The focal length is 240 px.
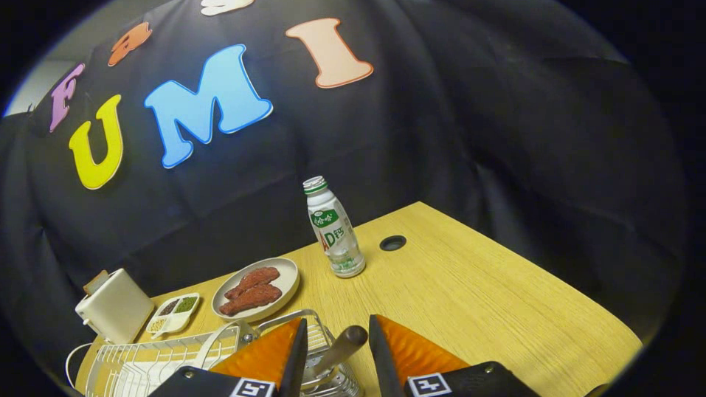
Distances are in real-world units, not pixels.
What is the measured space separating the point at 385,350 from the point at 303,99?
610 millimetres

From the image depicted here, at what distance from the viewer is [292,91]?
54.7 cm

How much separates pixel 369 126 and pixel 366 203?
231 millimetres

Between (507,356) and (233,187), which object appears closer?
(507,356)

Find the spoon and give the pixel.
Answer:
(341, 347)

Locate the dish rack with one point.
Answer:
[153,370]

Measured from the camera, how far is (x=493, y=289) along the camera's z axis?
0.813 ft

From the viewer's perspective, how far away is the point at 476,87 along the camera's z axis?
529 mm

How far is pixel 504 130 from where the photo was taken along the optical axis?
521 millimetres

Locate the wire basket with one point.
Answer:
(330,388)

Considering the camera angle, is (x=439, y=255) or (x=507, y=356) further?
(x=439, y=255)

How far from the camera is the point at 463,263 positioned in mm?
325

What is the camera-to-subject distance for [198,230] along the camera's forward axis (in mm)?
557

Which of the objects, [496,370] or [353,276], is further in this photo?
[353,276]

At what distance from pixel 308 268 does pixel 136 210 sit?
561 mm

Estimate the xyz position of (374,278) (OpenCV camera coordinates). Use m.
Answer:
(0.036, 0.147, 0.369)

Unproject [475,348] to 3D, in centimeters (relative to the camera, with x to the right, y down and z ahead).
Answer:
(12.7, 16.5, 17.3)

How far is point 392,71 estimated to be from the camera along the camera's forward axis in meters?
0.580

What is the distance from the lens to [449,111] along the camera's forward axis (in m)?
0.622

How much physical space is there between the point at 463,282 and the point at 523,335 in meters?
0.130
